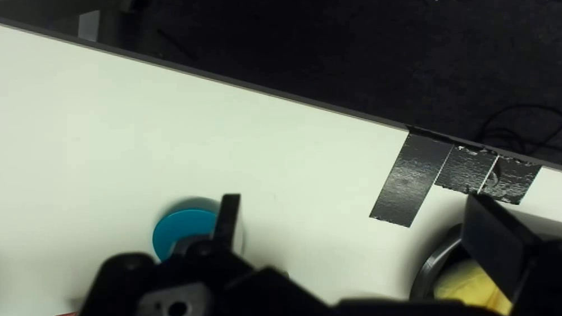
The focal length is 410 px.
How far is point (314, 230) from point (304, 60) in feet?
2.67

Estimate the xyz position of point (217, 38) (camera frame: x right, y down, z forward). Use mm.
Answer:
(-179, -338, 1161)

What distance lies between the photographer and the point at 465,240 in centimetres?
16.0

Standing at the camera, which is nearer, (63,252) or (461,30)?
(63,252)

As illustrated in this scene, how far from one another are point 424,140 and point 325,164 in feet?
0.34

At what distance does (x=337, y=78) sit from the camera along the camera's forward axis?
48.00 inches

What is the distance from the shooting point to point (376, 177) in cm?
44.1

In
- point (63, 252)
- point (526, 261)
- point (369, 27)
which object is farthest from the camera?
point (369, 27)

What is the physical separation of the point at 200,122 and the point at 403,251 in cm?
27.7

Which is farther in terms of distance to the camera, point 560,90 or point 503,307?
point 560,90

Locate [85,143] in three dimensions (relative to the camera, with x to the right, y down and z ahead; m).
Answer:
(-0.198, -0.015, 0.412)

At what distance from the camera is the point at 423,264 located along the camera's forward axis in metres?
0.47

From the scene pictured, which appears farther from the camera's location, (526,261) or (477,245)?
(477,245)

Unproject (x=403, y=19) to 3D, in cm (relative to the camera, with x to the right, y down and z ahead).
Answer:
(34.1, -38.4, 115.3)

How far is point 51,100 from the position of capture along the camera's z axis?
1.284 feet

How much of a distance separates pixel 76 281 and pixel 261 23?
2.830 feet

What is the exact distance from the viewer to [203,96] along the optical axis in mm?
395

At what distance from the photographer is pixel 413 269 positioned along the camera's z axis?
49.8 centimetres

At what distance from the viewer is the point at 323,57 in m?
1.19

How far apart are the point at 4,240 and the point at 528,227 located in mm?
593

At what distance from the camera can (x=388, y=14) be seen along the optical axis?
114.7 centimetres

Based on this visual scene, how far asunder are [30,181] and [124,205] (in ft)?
0.32

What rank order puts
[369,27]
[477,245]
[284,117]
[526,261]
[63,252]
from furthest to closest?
[369,27]
[63,252]
[284,117]
[477,245]
[526,261]
